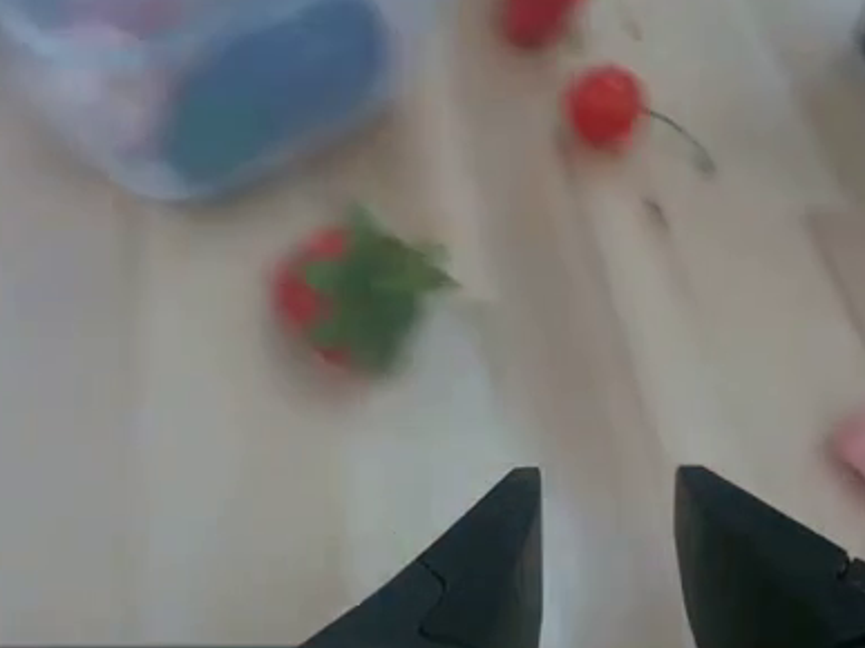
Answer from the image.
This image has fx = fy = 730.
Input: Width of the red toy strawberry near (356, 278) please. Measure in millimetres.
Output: It measures about 31 millimetres.
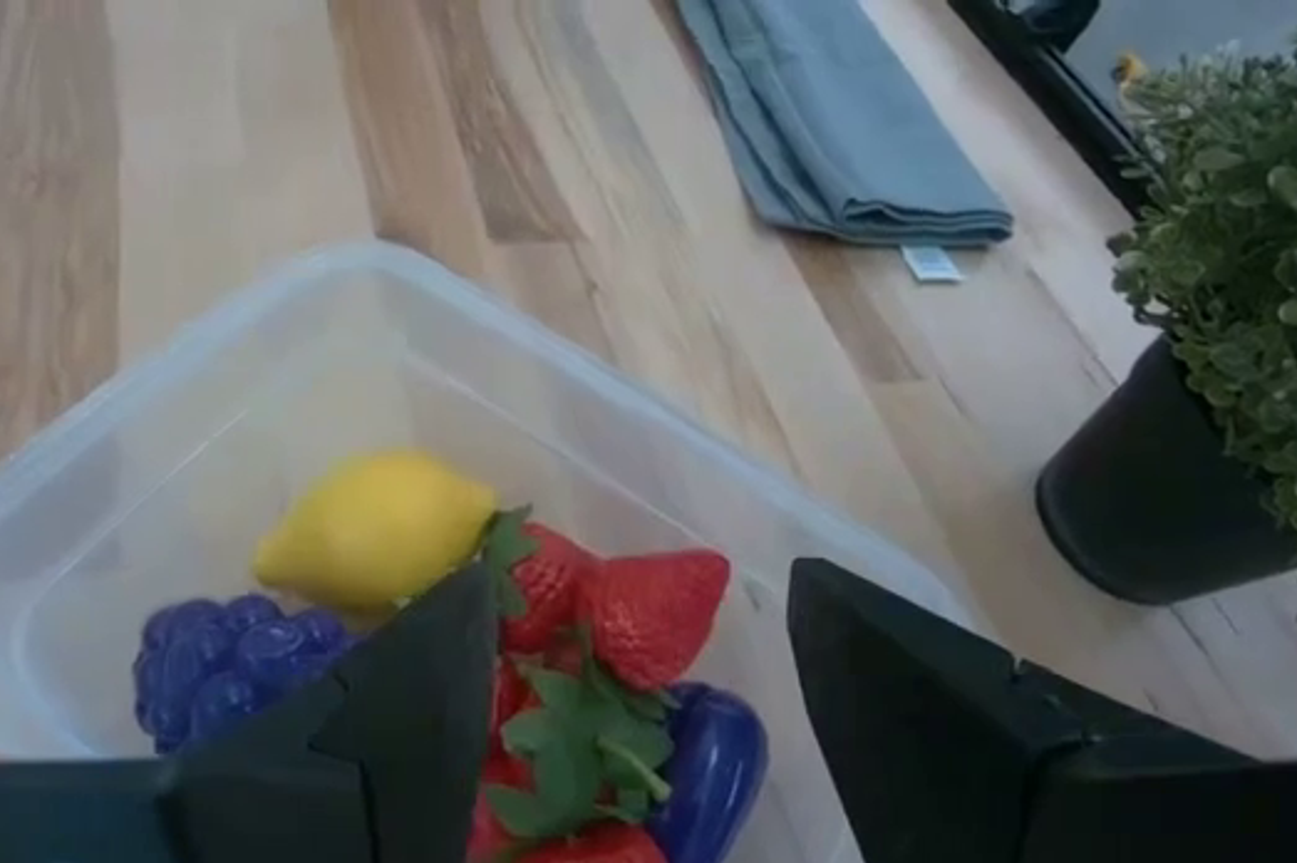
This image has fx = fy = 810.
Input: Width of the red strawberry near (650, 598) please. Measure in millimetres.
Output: It measures about 29 millimetres.
